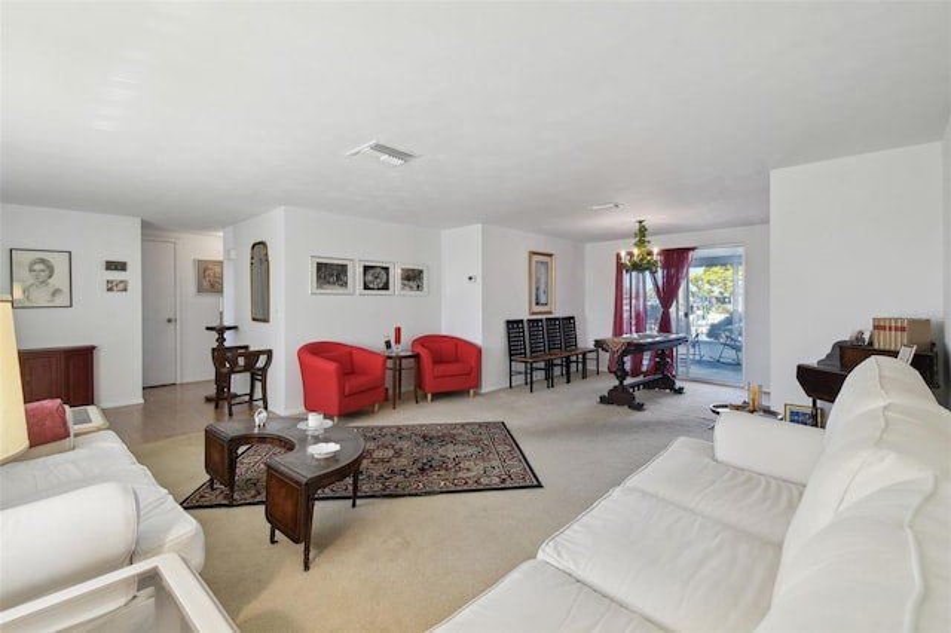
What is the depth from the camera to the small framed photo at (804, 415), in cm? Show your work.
Opposite edges: (783, 412), (824, 417)
Actual size parallel to the image plane ≈ 32.4 cm
Apparent size = √((824 - 783)² + (417 - 412)²) = 41 px
Focal length ≈ 420 px
Depth = focal length · actual size / apparent size = 420 · 32.4 / 41 = 331.9 cm
